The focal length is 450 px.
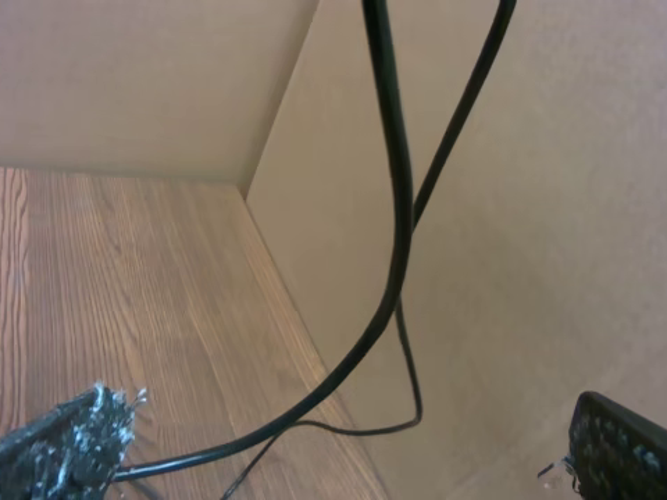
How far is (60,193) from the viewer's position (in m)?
0.779

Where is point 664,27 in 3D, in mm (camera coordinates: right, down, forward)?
(249, -168, 324)

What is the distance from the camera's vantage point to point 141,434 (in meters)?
0.528

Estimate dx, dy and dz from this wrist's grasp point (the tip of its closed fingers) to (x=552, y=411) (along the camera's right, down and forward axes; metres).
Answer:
(0.194, 0.112, 0.303)

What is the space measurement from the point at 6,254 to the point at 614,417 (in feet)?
2.498

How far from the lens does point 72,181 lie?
815 mm

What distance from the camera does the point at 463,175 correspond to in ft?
1.586

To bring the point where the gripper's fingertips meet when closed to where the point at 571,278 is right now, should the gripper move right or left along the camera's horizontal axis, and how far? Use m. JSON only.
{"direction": "right", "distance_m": 0.204}

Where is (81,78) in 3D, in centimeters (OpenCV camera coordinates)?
(-40.9, -27.9, 74.4)

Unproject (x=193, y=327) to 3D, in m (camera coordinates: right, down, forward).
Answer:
(-0.204, 0.113, 0.672)

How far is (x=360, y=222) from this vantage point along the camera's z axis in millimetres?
637

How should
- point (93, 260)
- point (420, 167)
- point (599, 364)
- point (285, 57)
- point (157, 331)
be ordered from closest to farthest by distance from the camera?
point (599, 364) < point (420, 167) < point (157, 331) < point (93, 260) < point (285, 57)

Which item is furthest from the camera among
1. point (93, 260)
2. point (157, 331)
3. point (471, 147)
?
point (93, 260)

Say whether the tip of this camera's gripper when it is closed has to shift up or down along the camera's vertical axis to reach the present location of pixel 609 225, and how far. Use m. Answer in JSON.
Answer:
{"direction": "up", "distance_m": 0.054}

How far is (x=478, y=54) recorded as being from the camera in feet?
1.529

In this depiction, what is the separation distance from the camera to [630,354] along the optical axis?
344 mm

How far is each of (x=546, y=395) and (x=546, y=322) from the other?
66 millimetres

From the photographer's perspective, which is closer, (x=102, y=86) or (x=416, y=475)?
(x=416, y=475)

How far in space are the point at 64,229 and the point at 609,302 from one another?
29.36 inches

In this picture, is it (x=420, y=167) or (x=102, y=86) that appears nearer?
(x=420, y=167)

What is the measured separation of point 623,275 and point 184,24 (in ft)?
2.435

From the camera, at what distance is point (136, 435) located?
0.525 meters

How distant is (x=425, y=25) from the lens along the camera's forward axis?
1.747ft

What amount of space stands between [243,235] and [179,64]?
1.058 ft

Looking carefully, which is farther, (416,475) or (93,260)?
(93,260)

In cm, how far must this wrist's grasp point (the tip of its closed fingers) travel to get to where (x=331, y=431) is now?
57.0

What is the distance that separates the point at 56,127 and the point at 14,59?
0.392 ft
